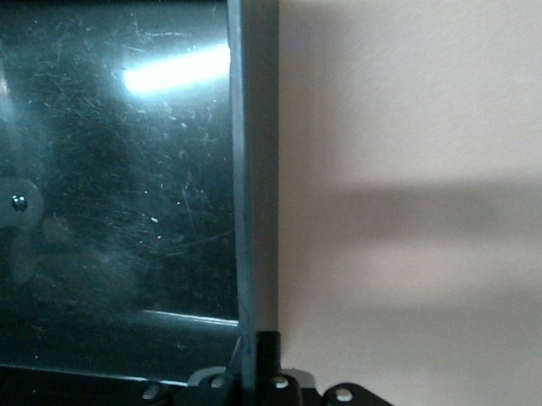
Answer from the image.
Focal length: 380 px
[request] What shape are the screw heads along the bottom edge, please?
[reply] They are round.
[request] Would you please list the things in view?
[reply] I can see a dark scratched tray-like object, a pale surface, and black parts with screws at the bottom edge.
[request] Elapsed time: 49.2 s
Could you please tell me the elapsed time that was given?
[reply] 49.2 s
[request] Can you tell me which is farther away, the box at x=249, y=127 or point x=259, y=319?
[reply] Point x=259, y=319
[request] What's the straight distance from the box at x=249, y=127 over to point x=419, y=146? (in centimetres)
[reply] 11.3 cm
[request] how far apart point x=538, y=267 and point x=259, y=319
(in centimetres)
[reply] 14.7 cm
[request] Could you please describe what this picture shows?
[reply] It shows part of a dark, scratched, glossy tray-like object with a raised edge beside a plain pale surface, with black parts and screws along the bottom.
